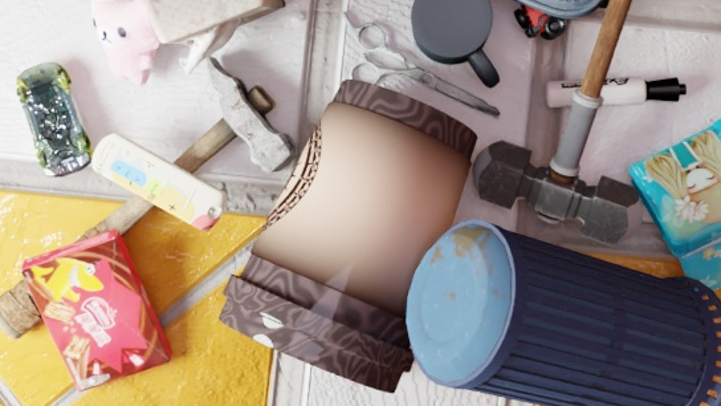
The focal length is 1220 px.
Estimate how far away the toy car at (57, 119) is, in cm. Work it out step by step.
Edges: (36, 64), (71, 174)
True size across the view ≈ 10.5 cm
Size in the image = √((71 - 36)² + (174 - 64)²) = 115 px
Distance from the camera = focal length × true size / size in the image = 1220 × 10.5 / 115 = 111.4 cm
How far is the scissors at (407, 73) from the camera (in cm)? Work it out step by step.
Edges: (346, 13), (499, 114)
True size across the view ≈ 16.8 cm
Size in the image = √((499 - 346)² + (114 - 13)²) = 183 px
Distance from the camera = focal length × true size / size in the image = 1220 × 16.8 / 183 = 112.0 cm
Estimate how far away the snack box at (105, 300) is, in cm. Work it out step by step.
Edges: (68, 244), (123, 376)
True size across the view ≈ 12.7 cm
Size in the image = √((123 - 68)² + (376 - 244)²) = 143 px
Distance from the camera = focal length × true size / size in the image = 1220 × 12.7 / 143 = 108.3 cm
